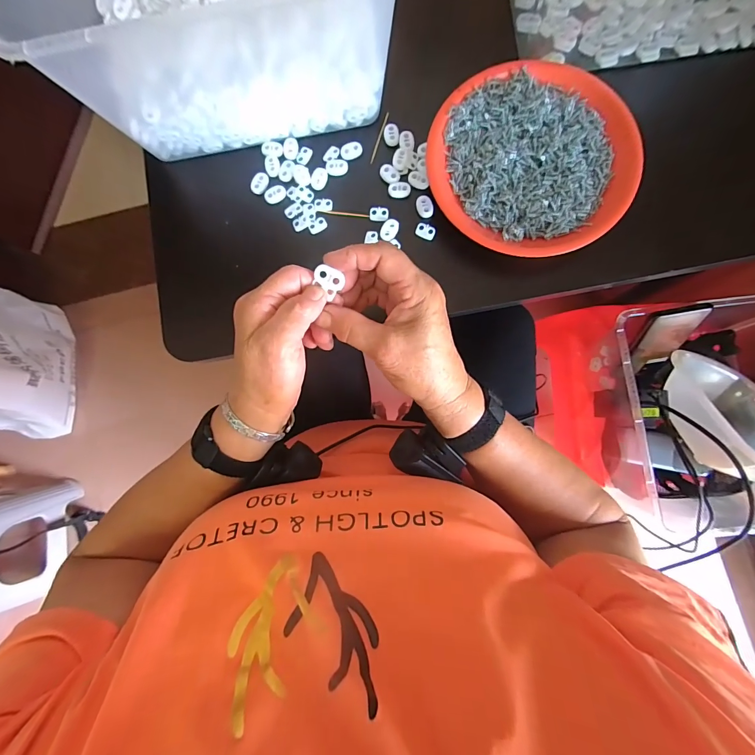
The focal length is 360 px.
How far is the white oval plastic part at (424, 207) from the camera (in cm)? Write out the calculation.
Edges: (424, 195), (424, 219)
Physical span ≈ 2.4 cm
Span in the image = 219 - 195 = 24 px
Depth = focal length × physical span / span in the image = 360 × 2.4 / 24 = 36.0 cm
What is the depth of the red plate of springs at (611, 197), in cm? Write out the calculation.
Edges: (425, 158), (643, 158)
Physical span ≈ 21.2 cm
Span in the image = 643 - 425 = 218 px
Depth = focal length × physical span / span in the image = 360 × 21.2 / 218 = 35.0 cm
